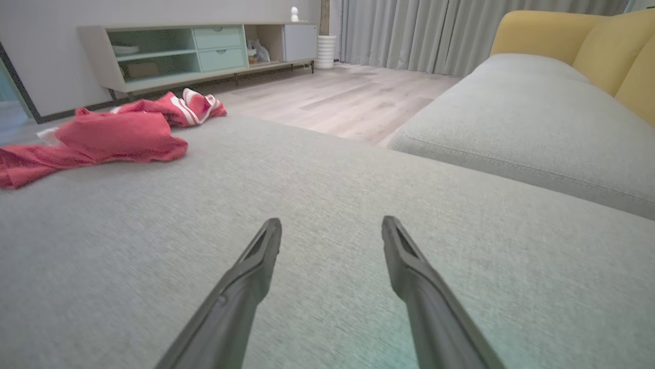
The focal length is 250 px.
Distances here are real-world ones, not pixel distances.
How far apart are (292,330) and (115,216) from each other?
0.610 ft

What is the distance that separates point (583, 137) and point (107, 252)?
688 millimetres

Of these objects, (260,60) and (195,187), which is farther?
(260,60)

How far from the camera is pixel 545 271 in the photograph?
6.35 inches

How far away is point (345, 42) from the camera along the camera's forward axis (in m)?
3.466

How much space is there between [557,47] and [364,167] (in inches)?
100.75

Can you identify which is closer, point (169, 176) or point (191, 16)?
point (169, 176)

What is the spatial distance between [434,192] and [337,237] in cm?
11.4

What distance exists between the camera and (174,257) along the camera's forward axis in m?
0.171

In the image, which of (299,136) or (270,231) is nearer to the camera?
(270,231)

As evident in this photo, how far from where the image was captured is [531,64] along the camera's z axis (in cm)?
132.3

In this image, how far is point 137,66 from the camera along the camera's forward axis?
1.699m

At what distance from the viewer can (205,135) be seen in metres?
0.356

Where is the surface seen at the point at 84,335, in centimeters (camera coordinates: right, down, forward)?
(-13.3, 7.2, 13.1)

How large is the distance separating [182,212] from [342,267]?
14.2 centimetres

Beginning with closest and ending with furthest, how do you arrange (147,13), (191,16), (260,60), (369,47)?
1. (147,13)
2. (191,16)
3. (260,60)
4. (369,47)

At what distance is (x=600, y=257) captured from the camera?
17.5cm

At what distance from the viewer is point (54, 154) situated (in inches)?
10.54

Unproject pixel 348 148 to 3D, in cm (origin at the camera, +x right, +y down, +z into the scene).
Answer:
(2.8, -7.5, 33.5)

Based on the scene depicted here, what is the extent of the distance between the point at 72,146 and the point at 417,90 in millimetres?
2469

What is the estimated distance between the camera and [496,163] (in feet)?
1.406

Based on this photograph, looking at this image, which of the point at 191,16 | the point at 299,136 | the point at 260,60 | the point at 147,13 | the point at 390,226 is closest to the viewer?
the point at 390,226

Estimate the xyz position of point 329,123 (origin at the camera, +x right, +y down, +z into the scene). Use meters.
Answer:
(0.011, -0.487, 1.513)
